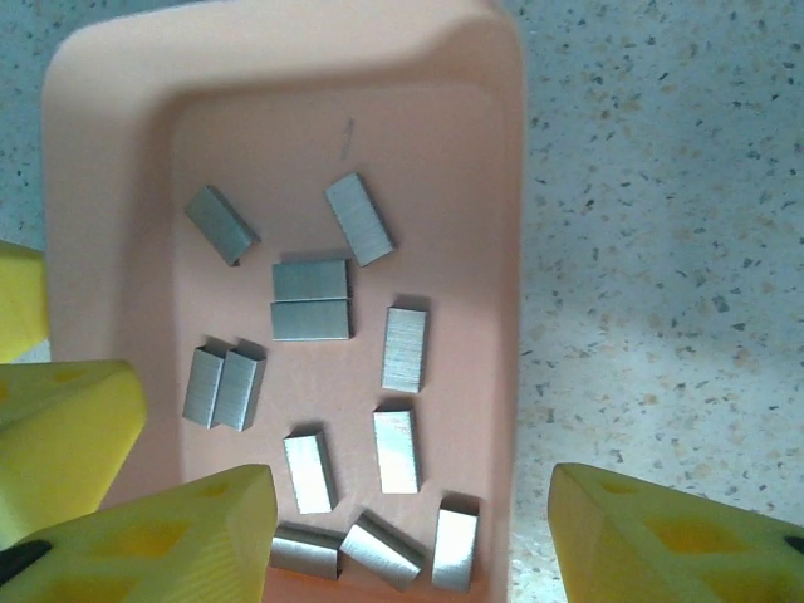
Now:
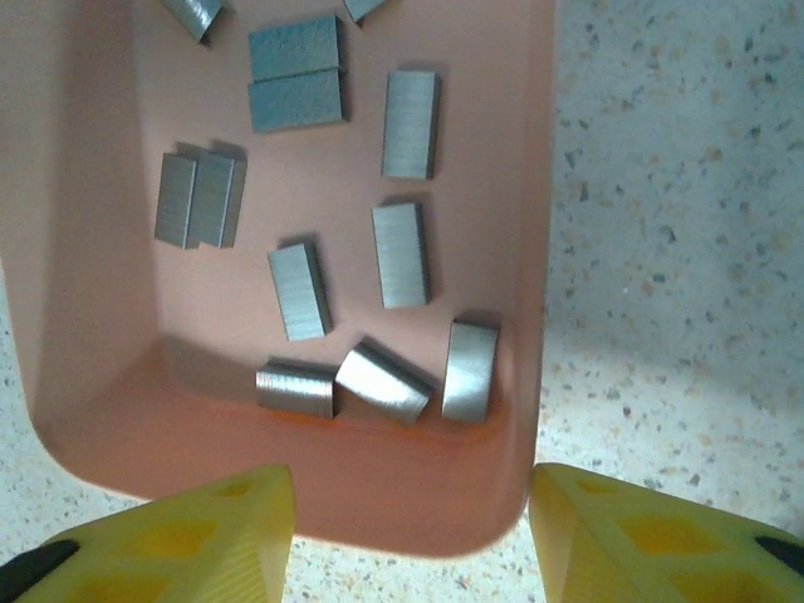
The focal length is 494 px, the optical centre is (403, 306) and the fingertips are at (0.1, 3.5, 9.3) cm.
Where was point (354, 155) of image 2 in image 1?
[358, 363]
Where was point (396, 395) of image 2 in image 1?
[392, 564]
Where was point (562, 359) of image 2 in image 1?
[532, 547]
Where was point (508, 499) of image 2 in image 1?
out of view
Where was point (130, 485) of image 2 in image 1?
out of view
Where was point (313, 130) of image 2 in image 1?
[324, 342]
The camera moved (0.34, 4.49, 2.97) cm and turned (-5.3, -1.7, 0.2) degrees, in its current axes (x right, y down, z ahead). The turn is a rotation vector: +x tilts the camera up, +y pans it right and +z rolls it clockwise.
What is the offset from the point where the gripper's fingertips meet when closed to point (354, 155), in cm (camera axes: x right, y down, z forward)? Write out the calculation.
In image 1: (358, 363)
Lens distortion: small
Without the rotation = (358, 363) rotated by (5.3, 1.7, -0.2) degrees = (373, 317)
Parallax in y = 317 - 155 = 162 px
Pixels from centre = 317 - 306 = 11 px
Depth = (focal length × move down - pixels from centre × move ahead) / parallax = (494 × 4.49 - 11 × 2.97) / 162 = (2218.06 - 32.67) / 162 = 2185.39 / 162 = 13.5 cm
Right of the camera = (x - centre x) × depth / focal length = (354 - 403) × 13.5 / 494 = -1.3 cm
Down from the camera = (y - centre y) × depth / focal length = (155 - 306) × 13.5 / 494 = -4.1 cm
From the fingertips = (right, down, depth) - fingertips = (-1.3, -4.1, 13.5) - (0.1, 3.5, 9.3) = (-1.4, -7.6, 4.2) cm
Between the fingers? no
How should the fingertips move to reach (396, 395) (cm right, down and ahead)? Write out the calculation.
In image 1: (392, 564)
Lens distortion: small
Without the rotation = (392, 564) rotated by (5.3, 1.7, -0.2) degrees = (408, 508)
Parallax in y = 508 - 395 = 113 px
Pixels from centre = 508 - 306 = 202 px
Depth = (focal length × move down - pixels from centre × move ahead) / parallax = (494 × 4.49 - 202 × 2.97) / 113 = (2218.06 - 599.94) / 113 = 1618.12 / 113 = 14.3 cm
Right of the camera = (x - centre x) × depth / focal length = (396 - 403) × 14.3 / 494 = -0.2 cm
Down from the camera = (y - centre y) × depth / focal length = (395 - 306) × 14.3 / 494 = 2.6 cm
From the fingertips = (right, down, depth) - fingertips = (-0.2, 2.6, 14.3) - (0.1, 3.5, 9.3) = (-0.3, -0.9, 5.0) cm
Between the fingers? no
